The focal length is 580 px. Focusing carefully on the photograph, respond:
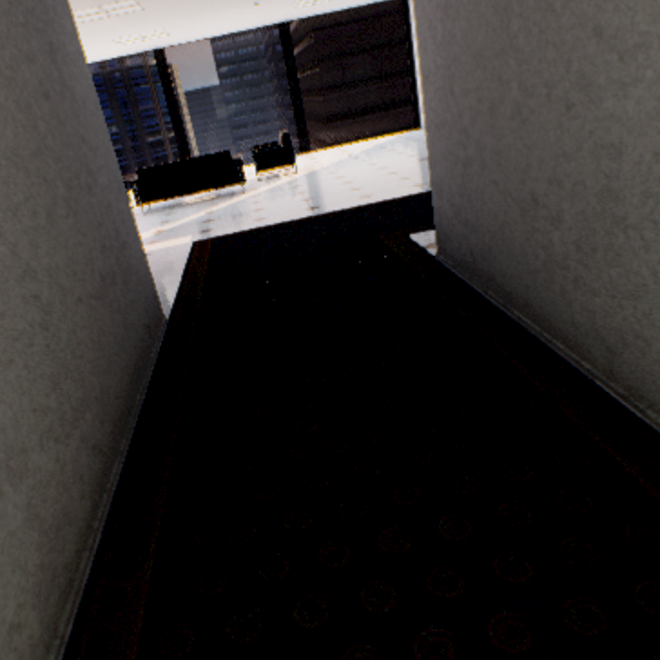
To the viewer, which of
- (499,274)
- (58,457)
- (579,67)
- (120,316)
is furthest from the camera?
(499,274)

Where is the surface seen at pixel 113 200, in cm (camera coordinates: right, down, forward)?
(-145, -85, 378)

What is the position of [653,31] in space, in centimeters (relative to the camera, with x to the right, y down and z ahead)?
(104, -96, 199)

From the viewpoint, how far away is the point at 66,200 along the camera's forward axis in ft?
9.30

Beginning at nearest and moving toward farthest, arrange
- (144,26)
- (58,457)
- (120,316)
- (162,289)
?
(58,457)
(120,316)
(162,289)
(144,26)

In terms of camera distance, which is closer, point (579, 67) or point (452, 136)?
point (579, 67)

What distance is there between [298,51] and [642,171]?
87634 millimetres

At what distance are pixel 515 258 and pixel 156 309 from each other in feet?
8.52

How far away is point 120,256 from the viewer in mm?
3650

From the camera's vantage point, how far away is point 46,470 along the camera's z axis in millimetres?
1974

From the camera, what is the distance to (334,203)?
8.05 m

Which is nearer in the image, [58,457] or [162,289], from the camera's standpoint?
[58,457]

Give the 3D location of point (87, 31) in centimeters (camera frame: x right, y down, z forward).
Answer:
(-397, -483, 933)

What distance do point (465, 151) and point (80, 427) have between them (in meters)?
2.86

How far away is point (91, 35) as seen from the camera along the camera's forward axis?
32.0 ft

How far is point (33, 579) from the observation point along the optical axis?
1728mm

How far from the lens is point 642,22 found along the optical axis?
2.03 meters

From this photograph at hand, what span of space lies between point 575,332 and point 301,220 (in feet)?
16.3

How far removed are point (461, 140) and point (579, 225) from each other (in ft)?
4.71

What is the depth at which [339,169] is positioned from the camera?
1112 centimetres

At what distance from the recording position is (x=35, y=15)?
3.00 metres

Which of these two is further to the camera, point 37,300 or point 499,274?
point 499,274

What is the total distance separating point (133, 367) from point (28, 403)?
1.43 metres
